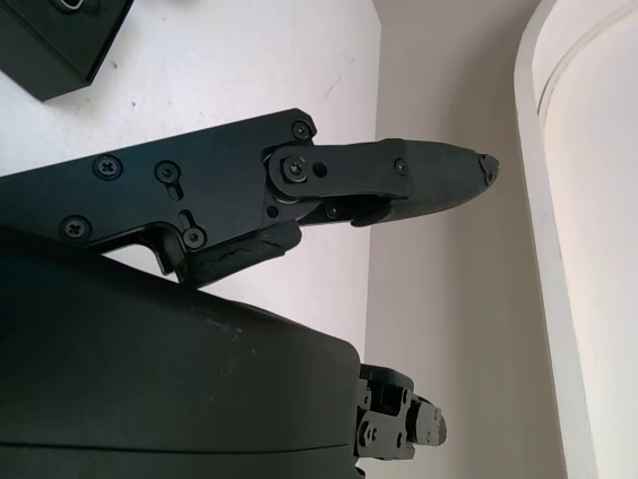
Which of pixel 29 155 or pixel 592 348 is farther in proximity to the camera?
pixel 592 348

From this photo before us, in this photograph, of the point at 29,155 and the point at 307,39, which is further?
the point at 307,39

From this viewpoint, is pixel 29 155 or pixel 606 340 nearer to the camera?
pixel 29 155

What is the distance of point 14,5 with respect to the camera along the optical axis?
18.3cm

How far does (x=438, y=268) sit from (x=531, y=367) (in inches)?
7.25

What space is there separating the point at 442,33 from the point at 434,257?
478mm

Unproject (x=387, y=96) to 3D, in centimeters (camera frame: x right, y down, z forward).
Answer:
(13.2, -27.5, 85.2)

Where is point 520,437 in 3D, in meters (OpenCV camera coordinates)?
(0.255, 0.250, 0.557)

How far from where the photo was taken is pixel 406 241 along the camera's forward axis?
2.315 ft

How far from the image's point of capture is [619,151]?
708 mm

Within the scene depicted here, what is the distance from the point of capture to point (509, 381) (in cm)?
58.5

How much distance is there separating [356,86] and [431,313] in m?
0.385

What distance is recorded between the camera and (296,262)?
489mm

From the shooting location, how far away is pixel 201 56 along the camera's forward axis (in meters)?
0.365

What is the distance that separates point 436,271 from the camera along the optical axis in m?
0.676

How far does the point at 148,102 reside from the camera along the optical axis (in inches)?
12.33

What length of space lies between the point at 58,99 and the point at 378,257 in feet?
1.744

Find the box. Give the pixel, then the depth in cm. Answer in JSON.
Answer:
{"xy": [32, 28], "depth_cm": 19.0}
